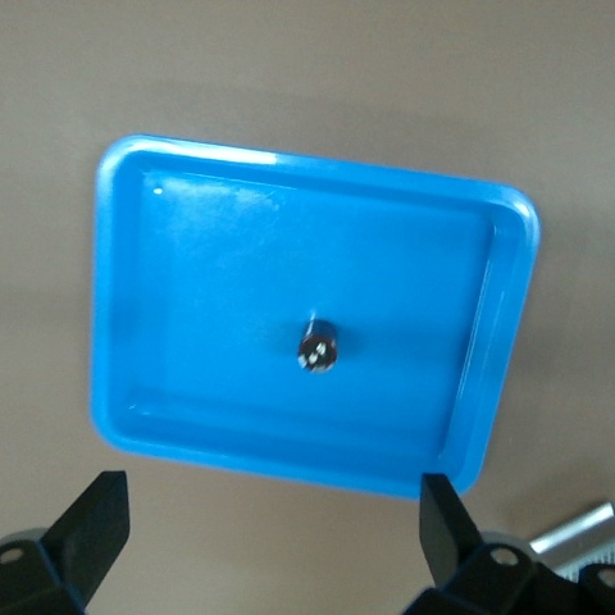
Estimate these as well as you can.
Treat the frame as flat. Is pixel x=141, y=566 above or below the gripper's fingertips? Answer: below
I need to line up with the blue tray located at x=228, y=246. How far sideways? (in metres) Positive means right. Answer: -0.05
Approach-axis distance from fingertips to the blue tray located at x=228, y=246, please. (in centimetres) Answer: 25
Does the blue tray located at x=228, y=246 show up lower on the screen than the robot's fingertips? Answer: no
